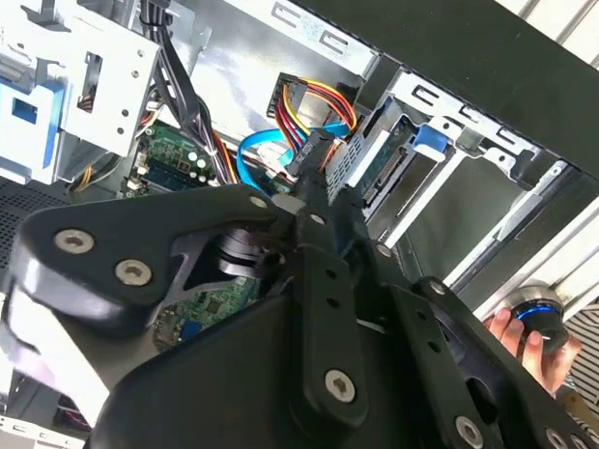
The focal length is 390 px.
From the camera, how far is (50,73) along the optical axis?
174 millimetres

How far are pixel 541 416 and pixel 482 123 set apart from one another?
13.0 cm

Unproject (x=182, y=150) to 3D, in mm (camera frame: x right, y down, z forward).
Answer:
(-107, -68, 348)

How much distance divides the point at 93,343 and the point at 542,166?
20.1 cm

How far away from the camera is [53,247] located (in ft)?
0.217

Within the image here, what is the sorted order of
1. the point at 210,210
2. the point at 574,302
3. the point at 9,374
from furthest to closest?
the point at 574,302 > the point at 9,374 > the point at 210,210

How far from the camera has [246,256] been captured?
109 mm

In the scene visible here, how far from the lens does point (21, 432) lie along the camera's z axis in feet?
1.075

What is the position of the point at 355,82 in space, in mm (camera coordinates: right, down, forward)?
(44, -113, 303)

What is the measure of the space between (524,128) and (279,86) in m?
0.116

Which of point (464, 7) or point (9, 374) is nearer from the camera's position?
point (464, 7)

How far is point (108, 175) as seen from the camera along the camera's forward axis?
1.225ft

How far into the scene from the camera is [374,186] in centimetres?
21.4

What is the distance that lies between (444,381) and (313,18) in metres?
0.138

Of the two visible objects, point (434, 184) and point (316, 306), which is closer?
point (316, 306)

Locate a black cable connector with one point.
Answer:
(306,159)

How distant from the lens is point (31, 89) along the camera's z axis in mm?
172

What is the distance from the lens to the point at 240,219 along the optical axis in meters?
0.102

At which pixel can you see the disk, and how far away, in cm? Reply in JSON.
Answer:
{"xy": [384, 175], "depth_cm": 20.9}
